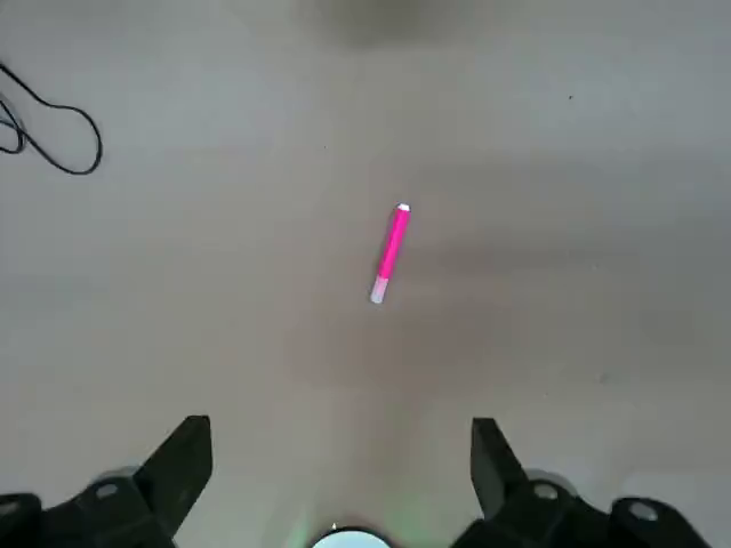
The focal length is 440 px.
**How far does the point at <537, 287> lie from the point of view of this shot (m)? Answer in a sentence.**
The camera is separated from the point at <537, 287> by 0.597 m.

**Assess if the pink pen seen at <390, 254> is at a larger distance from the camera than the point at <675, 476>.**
no

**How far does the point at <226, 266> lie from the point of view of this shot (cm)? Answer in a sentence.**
The point at <226, 266> sits 56.9 cm from the camera.

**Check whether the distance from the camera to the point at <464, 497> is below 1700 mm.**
yes

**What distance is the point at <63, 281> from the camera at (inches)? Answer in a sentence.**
From the viewpoint of this photo, the point at <63, 281> is 22.2 in away.

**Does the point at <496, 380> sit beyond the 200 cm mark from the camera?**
no

